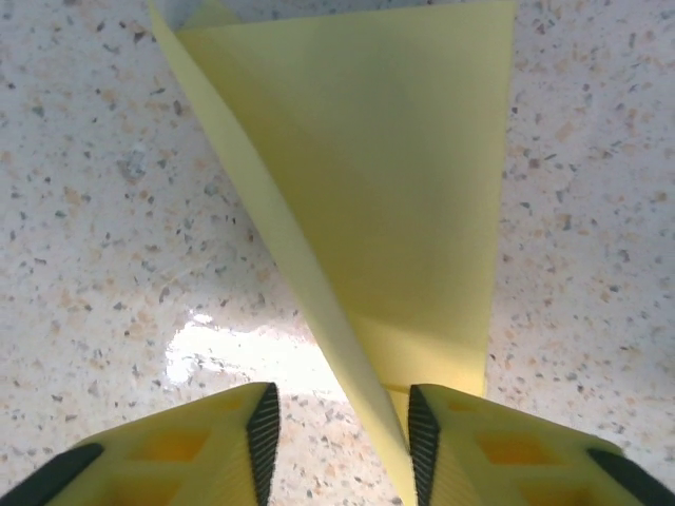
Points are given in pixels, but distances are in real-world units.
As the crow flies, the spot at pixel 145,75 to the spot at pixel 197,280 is 6 centimetres.
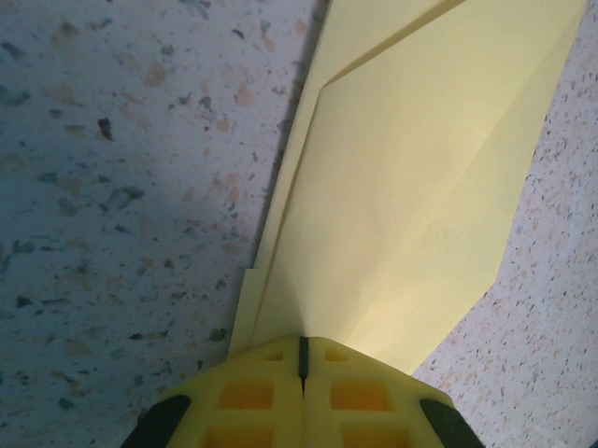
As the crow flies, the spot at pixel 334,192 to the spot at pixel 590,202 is 13 centimetres.
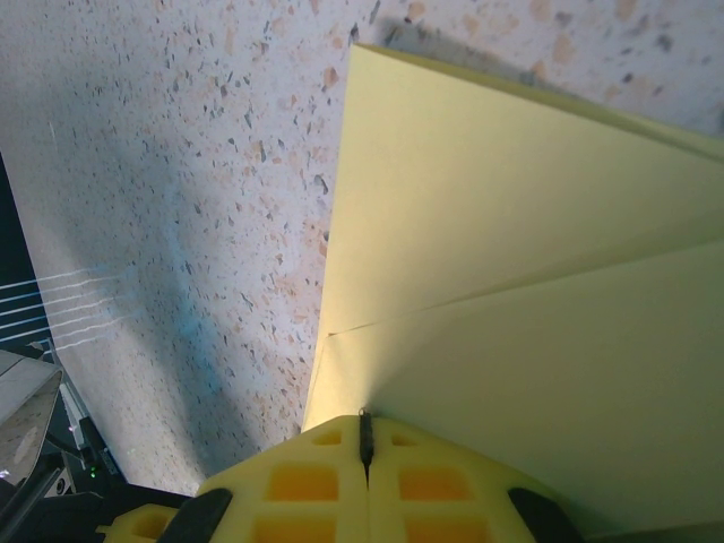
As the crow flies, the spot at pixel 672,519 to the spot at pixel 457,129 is 6 centimetres.
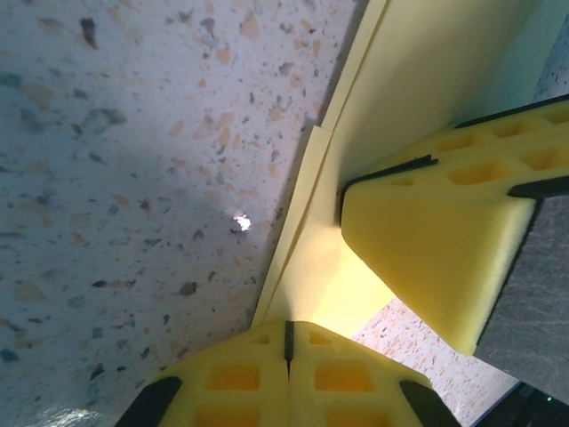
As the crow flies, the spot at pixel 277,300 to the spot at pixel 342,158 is 4 centimetres.
